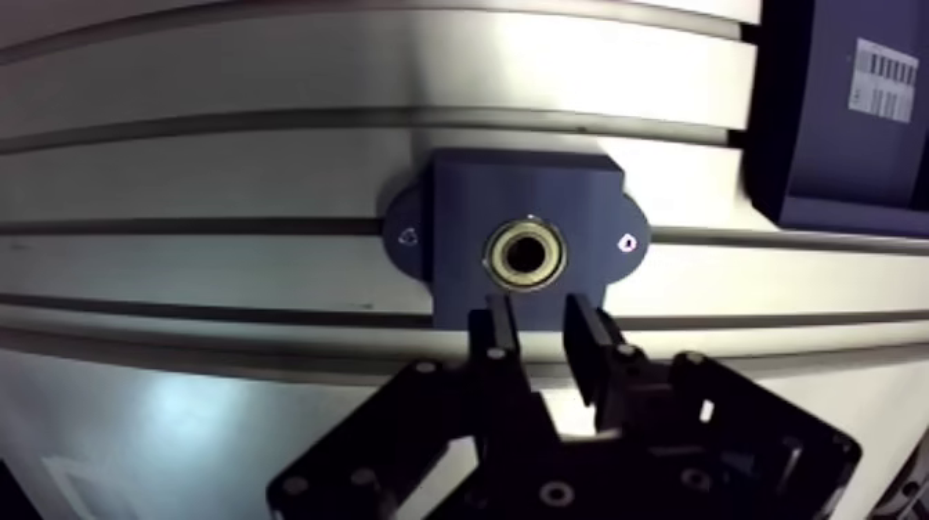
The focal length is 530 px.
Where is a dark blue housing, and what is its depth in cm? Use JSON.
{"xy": [456, 208], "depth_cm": 20.4}
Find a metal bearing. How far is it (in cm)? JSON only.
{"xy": [526, 252], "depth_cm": 21.4}
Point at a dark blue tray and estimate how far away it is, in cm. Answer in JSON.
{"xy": [842, 111], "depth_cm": 19.5}
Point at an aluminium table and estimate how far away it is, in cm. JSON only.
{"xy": [208, 83], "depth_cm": 20.4}
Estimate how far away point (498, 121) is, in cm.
21.8
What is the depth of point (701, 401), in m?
0.123
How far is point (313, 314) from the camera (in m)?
0.265
